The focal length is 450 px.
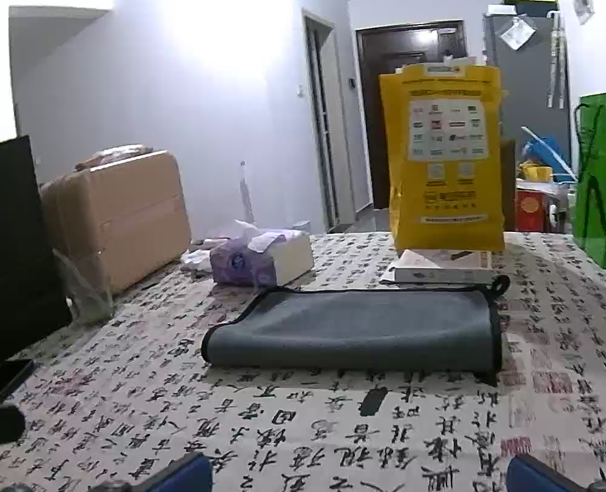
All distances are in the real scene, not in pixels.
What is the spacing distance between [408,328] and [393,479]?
7.50 inches

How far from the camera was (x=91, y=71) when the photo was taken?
11.134ft

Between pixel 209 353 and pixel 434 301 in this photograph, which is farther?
pixel 434 301

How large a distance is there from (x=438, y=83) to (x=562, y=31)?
273.2 centimetres

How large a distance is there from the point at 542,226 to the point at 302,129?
6.893 feet

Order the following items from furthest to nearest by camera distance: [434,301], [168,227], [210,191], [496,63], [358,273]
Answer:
[210,191]
[496,63]
[168,227]
[358,273]
[434,301]

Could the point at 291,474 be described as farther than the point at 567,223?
No

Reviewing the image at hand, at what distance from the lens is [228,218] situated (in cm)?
327.4

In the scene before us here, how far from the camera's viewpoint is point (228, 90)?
3.043 meters

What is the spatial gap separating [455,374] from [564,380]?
0.096 m

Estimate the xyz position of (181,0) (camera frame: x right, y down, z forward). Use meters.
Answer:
(-0.953, -1.904, 3.007)

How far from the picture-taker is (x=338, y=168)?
4.287m

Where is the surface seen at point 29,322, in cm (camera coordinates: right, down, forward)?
(-42.8, 9.2, 60.8)

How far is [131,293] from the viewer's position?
0.765 m

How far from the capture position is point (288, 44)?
10.712ft

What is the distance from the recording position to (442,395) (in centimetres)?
33.3

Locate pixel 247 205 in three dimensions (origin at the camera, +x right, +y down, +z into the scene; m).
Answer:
(-0.390, -0.293, 3.199)

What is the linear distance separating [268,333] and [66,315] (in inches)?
16.36

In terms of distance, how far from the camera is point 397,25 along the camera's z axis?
14.535 ft

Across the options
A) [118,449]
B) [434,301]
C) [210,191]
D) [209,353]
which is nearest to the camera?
[118,449]

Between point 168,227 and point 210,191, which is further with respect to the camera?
point 210,191

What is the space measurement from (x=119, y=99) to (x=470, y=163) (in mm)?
3408

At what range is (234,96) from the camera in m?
3.045
